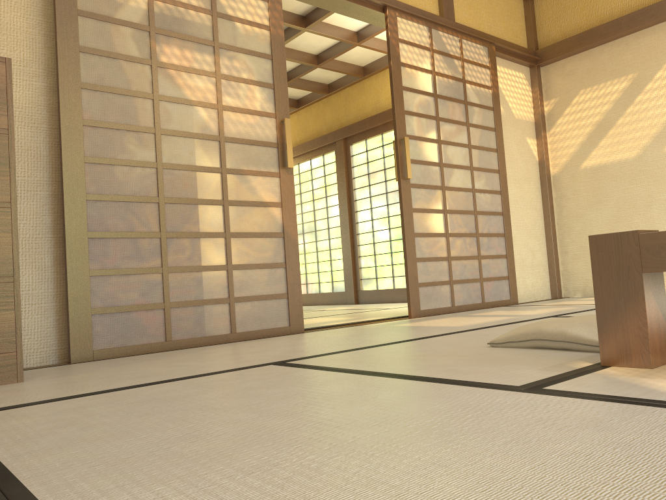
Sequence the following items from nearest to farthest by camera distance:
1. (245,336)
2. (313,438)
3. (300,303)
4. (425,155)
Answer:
(313,438)
(245,336)
(300,303)
(425,155)

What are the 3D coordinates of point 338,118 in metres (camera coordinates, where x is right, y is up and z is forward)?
(0.08, 1.79, 7.88)

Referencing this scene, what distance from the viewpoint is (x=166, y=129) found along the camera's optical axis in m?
3.02

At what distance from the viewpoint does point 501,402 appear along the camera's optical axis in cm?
119

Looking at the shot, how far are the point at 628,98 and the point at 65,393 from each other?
4954 mm

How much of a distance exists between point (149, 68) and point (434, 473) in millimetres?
2764

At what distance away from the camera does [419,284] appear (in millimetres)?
4141

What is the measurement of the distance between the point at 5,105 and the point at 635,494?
2.27 metres

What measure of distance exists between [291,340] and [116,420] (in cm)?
173

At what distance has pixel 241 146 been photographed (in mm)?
3308

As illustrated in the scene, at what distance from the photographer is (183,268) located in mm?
3010

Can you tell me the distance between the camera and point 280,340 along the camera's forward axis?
303 centimetres

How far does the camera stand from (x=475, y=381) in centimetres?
144

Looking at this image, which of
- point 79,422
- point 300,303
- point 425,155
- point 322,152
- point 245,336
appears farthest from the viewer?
point 322,152

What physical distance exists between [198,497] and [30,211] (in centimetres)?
232

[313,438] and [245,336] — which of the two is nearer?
[313,438]

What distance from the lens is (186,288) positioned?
301 centimetres

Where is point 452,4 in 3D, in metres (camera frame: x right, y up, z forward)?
(0.99, 2.04, 4.79)

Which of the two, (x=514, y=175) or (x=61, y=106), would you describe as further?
(x=514, y=175)

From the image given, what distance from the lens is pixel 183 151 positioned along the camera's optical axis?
3076mm

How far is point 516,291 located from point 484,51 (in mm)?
2061

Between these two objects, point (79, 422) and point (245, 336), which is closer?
point (79, 422)

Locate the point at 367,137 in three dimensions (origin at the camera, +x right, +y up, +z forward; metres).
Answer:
(0.45, 1.45, 7.43)
